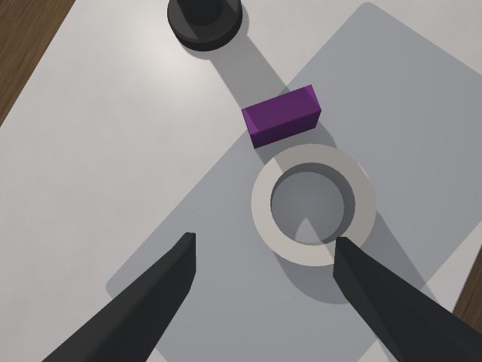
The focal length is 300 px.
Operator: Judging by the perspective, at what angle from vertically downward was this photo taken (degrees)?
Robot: 12
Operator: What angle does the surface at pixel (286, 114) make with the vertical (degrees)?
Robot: 90
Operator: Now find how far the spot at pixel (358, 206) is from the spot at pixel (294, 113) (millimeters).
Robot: 103
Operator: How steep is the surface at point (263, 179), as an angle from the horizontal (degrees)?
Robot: 0
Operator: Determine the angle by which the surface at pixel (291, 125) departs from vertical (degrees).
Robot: 0
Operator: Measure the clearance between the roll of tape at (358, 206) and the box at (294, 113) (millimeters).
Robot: 23
